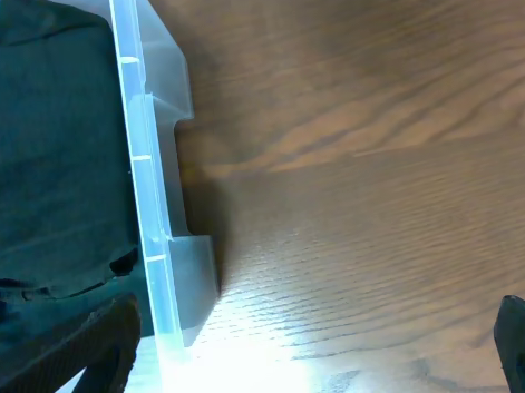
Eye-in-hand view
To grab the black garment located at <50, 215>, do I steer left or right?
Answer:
left
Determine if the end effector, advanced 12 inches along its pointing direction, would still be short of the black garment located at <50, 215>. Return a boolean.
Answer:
false
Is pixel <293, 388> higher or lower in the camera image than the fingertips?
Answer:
lower
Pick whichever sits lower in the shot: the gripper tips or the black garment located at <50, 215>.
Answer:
the gripper tips
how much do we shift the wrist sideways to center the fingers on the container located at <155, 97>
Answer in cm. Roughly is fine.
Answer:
9 to the left
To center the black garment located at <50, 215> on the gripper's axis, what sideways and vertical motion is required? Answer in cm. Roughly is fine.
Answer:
18 to the left, 4 down
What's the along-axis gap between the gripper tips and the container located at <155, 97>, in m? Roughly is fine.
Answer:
0.13
